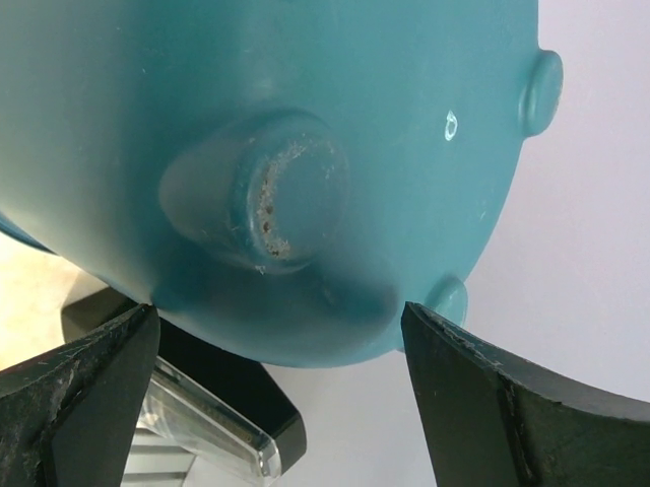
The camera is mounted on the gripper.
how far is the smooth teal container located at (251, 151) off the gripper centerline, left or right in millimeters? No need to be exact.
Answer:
5 millimetres left
